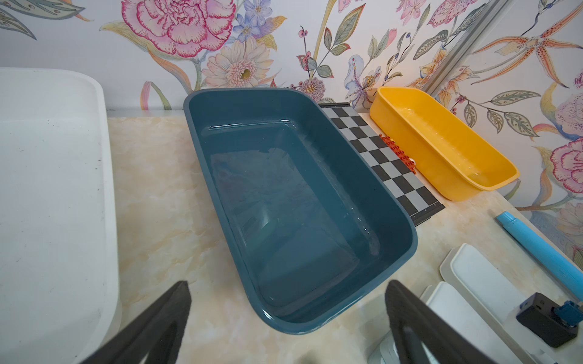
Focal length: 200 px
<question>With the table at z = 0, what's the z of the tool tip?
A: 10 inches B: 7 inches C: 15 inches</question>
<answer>B: 7 inches</answer>
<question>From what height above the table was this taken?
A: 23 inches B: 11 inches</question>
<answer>B: 11 inches</answer>
